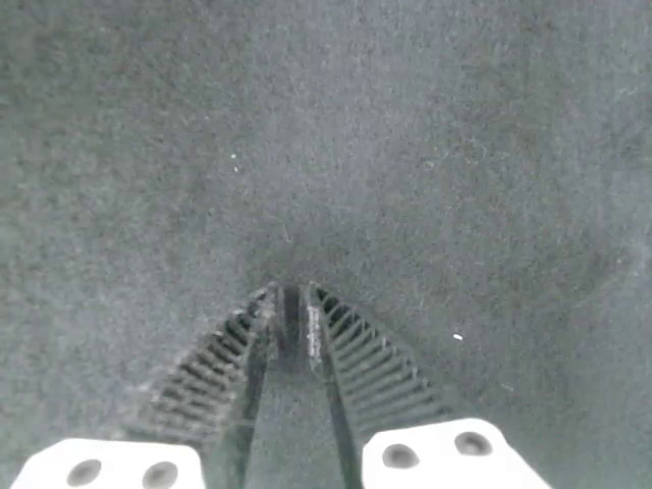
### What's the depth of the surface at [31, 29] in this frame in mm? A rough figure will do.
111

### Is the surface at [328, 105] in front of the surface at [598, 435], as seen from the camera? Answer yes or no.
Yes

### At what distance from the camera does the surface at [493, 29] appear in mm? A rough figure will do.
128

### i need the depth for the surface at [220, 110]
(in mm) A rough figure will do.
119

